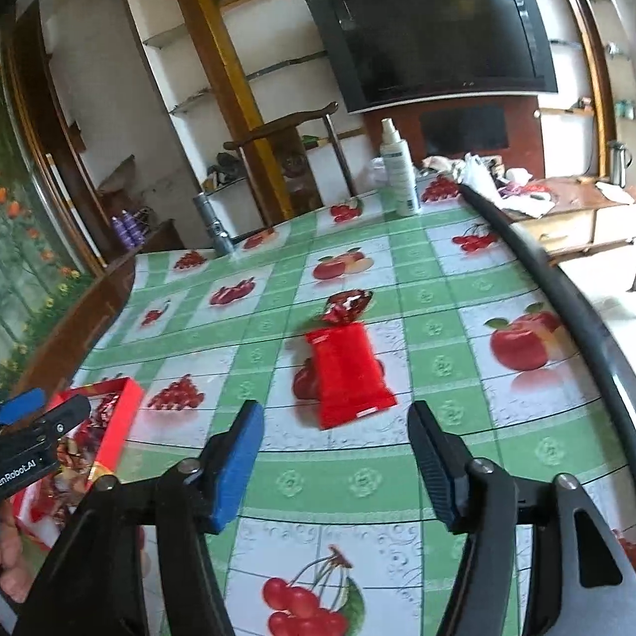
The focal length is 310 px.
In this image, the depth of the small dark-red wrapper located at [345, 307] is roughly 12 inches.
Lengthwise, the small dark-red wrapper located at [345, 307] comes in at around 2 inches.
Of the white spray bottle and the large plain red snack packet, nearest the camera position is the large plain red snack packet.
